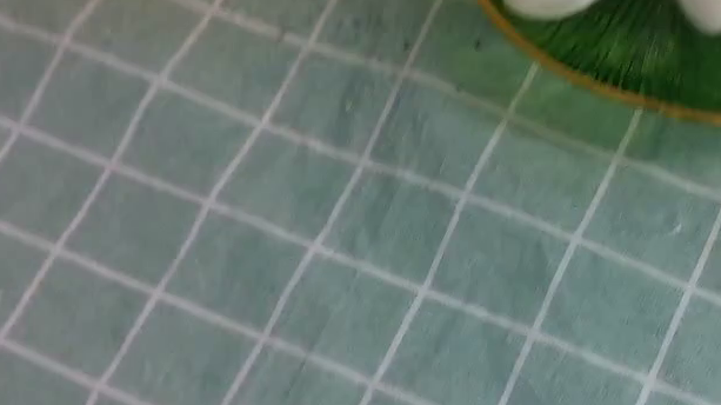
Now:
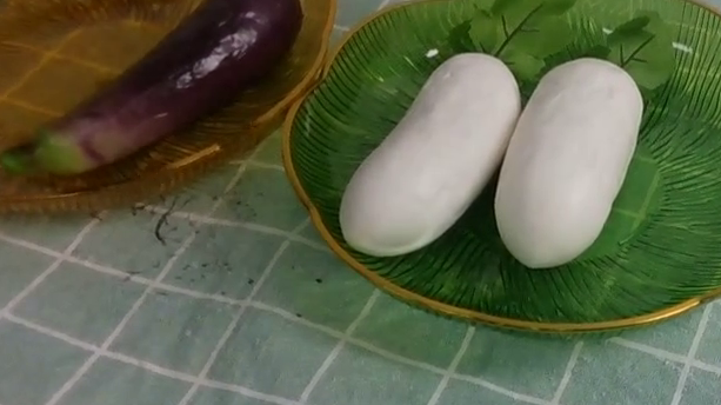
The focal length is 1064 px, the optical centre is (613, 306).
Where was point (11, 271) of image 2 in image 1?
[162, 29]
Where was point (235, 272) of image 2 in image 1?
[390, 33]
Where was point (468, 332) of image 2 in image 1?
[637, 111]
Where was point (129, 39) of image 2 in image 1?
out of view
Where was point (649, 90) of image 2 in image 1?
out of view
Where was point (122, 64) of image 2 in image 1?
out of view
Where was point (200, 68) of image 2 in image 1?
out of view
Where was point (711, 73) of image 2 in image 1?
out of view
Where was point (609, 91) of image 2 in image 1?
out of view
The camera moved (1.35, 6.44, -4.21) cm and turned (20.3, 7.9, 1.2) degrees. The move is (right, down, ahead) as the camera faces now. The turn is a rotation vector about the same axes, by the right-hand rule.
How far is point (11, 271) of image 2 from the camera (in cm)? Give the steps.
Same point in image 1: (162, 29)
Lens distortion: small
Without the rotation = (162, 29) rotated by (-20.3, -7.9, -1.2) degrees = (-10, 419)
Disparity in y = 419 - 271 = 148 px
Pixels from centre = 419 - 306 = 113 px
Depth = (focal length * move down - pixels from centre * move ahead) / disparity = (1064 * 6.44 - 113 * (-4.21)) / 148 = (6852.16 - (-475.73)) / 148 = 7327.89 / 148 = 49.5 cm
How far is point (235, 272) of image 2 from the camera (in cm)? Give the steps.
Same point in image 1: (390, 33)
Lens distortion: small
Without the rotation = (390, 33) rotated by (-20.3, -7.9, -1.2) degrees = (236, 420)
Disparity in y = 420 - 272 = 148 px
Pixels from centre = 420 - 306 = 114 px
Depth = (focal length * move down - pixels from centre * move ahead) / disparity = (1064 * 6.44 - 114 * (-4.21)) / 148 = (6852.16 - (-479.94)) / 148 = 7332.1 / 148 = 49.5 cm
